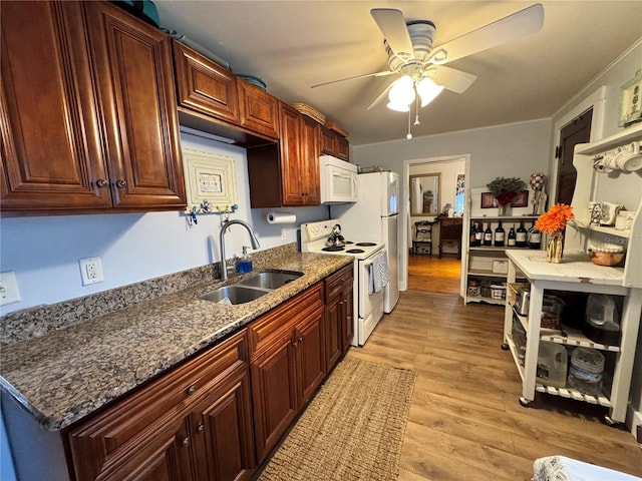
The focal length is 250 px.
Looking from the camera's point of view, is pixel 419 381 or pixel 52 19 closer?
pixel 52 19

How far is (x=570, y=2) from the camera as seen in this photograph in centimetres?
119

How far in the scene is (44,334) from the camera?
1026 mm

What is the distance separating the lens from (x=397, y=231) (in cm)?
356

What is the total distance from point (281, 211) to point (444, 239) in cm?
490

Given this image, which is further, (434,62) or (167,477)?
(434,62)

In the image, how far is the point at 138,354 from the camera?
849mm

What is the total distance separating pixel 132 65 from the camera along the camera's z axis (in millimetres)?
1013

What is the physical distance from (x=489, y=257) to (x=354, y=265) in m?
2.20

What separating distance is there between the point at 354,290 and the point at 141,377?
186 cm

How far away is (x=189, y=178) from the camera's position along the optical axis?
5.28ft

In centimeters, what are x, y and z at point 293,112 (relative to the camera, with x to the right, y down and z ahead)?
(-22, -102, 202)

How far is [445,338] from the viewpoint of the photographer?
2.59m

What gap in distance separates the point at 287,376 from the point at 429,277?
12.6ft

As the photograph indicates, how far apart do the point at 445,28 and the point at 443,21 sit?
2.7 inches

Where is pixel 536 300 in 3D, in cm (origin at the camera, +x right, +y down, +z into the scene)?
(134, 37, 158)

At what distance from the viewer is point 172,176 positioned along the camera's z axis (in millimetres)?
1165

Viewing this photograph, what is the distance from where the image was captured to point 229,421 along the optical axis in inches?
42.9

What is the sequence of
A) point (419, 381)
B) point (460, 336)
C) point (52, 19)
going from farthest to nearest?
point (460, 336)
point (419, 381)
point (52, 19)

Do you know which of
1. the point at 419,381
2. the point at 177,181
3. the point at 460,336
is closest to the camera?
the point at 177,181

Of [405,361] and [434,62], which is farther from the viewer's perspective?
[405,361]

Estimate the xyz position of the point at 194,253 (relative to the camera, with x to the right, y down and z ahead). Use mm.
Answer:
(-824, 81, 1649)

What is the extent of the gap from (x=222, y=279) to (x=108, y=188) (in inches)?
35.8
